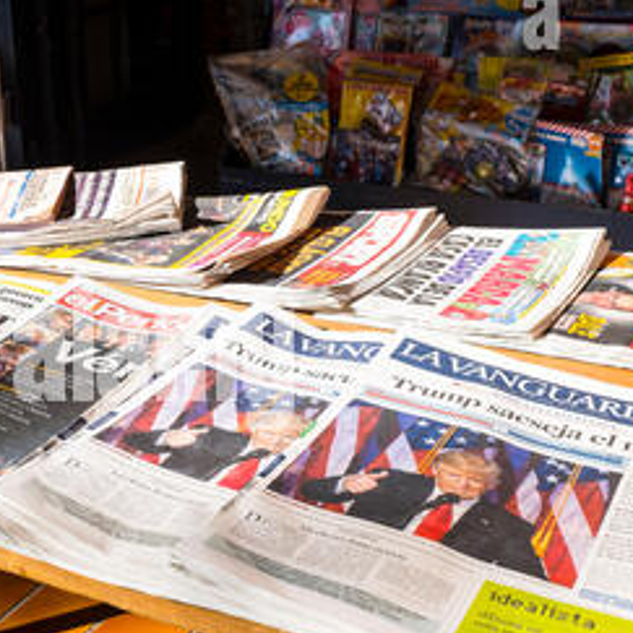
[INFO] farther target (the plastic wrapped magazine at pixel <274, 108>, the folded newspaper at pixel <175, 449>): plastic wrapped magazine
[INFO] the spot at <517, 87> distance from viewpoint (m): 2.49
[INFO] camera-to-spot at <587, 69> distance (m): 2.51
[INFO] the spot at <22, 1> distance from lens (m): 3.81
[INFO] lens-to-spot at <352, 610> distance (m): 1.03
